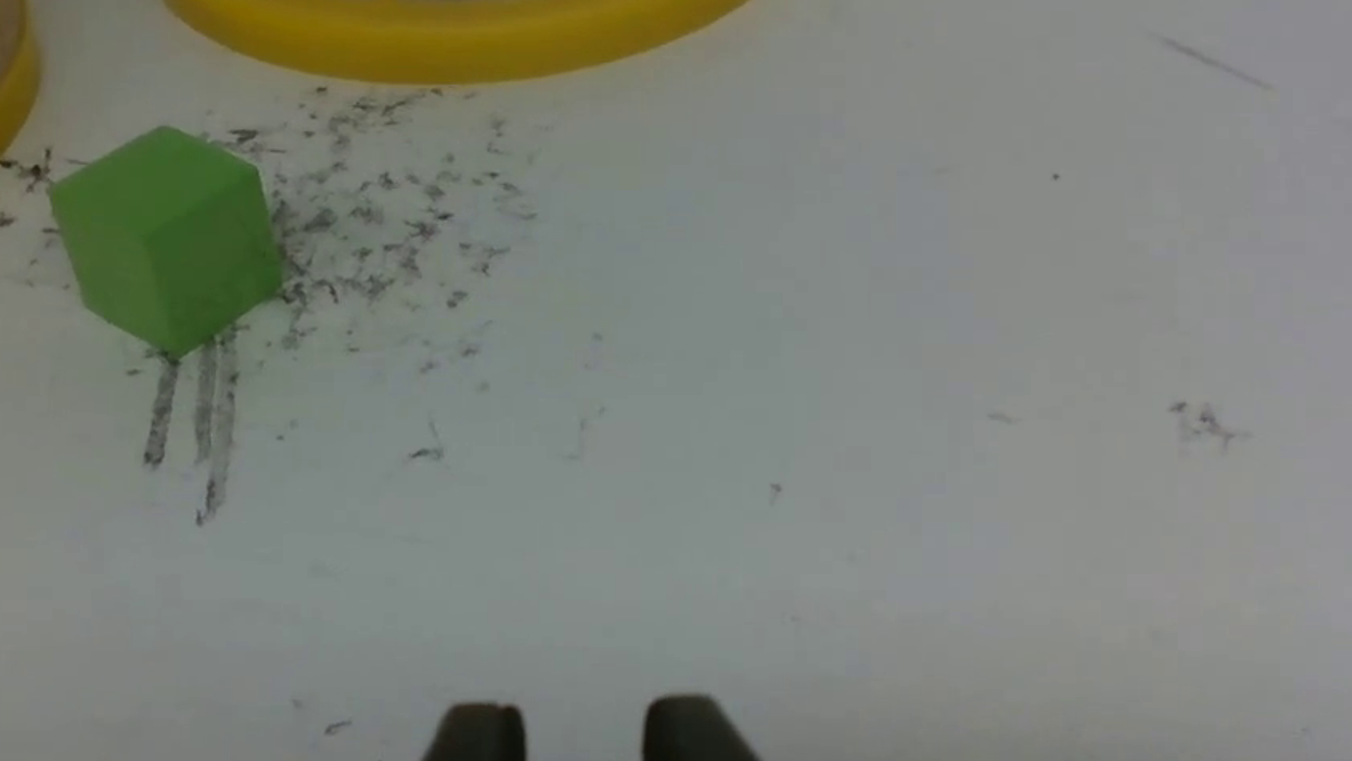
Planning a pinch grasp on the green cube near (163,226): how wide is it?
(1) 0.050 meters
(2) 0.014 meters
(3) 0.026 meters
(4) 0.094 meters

(1)

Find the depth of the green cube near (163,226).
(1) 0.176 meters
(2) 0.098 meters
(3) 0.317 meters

(3)

